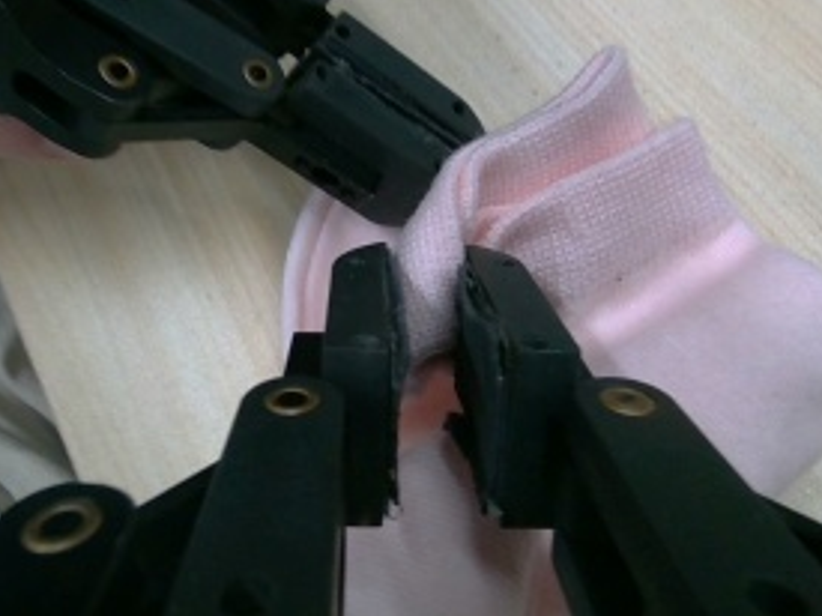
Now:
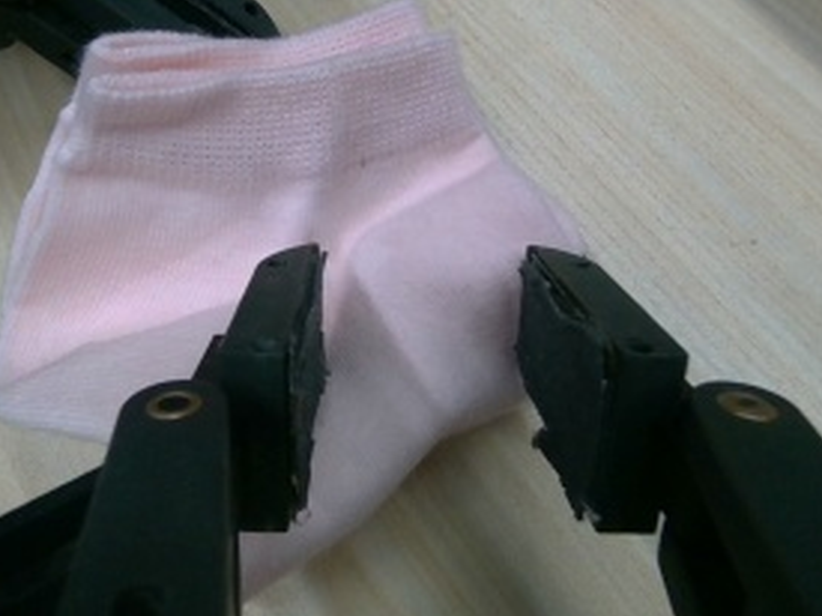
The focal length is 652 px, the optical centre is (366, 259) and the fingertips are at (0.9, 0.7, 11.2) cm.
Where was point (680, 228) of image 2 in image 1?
out of view
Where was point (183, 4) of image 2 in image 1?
[401, 111]
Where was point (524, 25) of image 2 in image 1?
[727, 103]
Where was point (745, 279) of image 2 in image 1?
out of view
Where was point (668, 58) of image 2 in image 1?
out of view
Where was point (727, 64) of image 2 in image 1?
out of view
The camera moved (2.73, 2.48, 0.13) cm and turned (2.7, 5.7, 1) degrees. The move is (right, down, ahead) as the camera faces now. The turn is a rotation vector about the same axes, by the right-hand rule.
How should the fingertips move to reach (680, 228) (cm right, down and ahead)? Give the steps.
Same point in image 1: out of view, so can't triangulate
Depth by eye ≈ 12.7 cm
Right of the camera = (x - centre x) * depth / focal length = (680 - 366) * 12.7 / 652 = 6.1 cm
Down from the camera = (y - centre y) * depth / focal length = (228 - 259) * 12.7 / 652 = -0.6 cm
Offset = (right, down, depth) - fingertips = (6.1, -0.6, 12.7) - (0.9, 0.7, 11.2) = (5.2, -1.3, 1.5) cm
Would closing now pinch that exact spot? no
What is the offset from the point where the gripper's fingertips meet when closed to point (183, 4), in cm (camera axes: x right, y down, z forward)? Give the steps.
Same point in image 1: (401, 111)
Lens distortion: small
With the camera's turn undone = (401, 111) rotated by (-2.7, -5.7, -1) degrees = (334, 143)
Parallax in x = 334 - 183 = 151 px
Pixels from centre = 334 - 366 = -32 px
Depth = (focal length * move right - pixels from centre * move ahead) / parallax = (652 * 2.73 - (-32) * 0.13) / 151 = (1779.96 - (-4.16)) / 151 = 1784.12 / 151 = 11.8 cm
Right of the camera = (x - centre x) * depth / focal length = (183 - 366) * 11.8 / 652 = -3.3 cm
Down from the camera = (y - centre y) * depth / focal length = (4 - 259) * 11.8 / 652 = -4.6 cm
Offset = (right, down, depth) - fingertips = (-3.3, -4.6, 11.8) - (0.9, 0.7, 11.2) = (-4.2, -5.3, 0.6) cm
Would closing now pinch that exact spot? no
